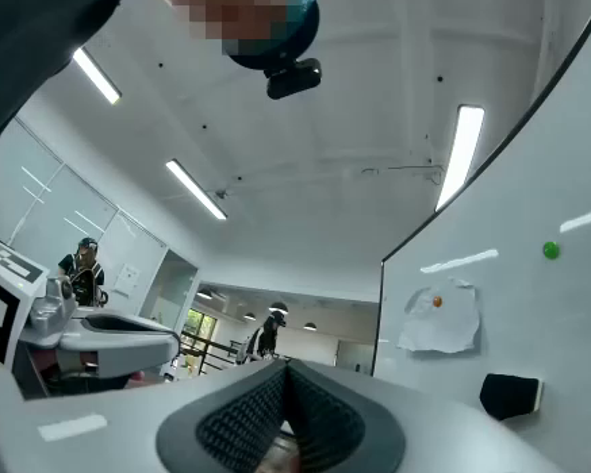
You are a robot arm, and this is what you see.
Which sits in front relative to the camera, the spot at pixel (177, 115) or the spot at pixel (380, 234)? the spot at pixel (177, 115)
Checking: how far is the spot at pixel (448, 393) from my camera right now? 0.33 metres
Nearer to camera: the spot at pixel (471, 325), or the spot at pixel (199, 243)? the spot at pixel (471, 325)
what's the real distance the spot at pixel (376, 247) to the spot at pixel (380, 234) 0.25 metres
